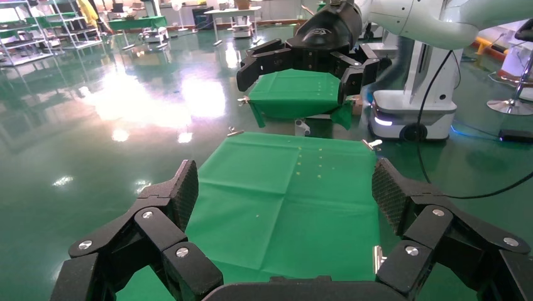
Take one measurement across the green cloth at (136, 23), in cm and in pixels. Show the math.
Real size ≈ 119.6 cm
Opposite edges: (110, 26), (166, 21)
Size in pixels = sqrt((166 - 110)^2 + (26 - 21)^2) = 56 px
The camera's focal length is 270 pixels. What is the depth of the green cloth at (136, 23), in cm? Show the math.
Distance = focal length * real size / size in pixels = 270 * 119.6 / 56 = 576.6 cm
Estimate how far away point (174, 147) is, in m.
2.41
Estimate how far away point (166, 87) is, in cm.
365.8
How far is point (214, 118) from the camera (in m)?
2.83
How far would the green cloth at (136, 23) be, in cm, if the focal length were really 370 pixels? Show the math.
Distance = focal length * real size / size in pixels = 370 * 119.6 / 56 = 790.2 cm
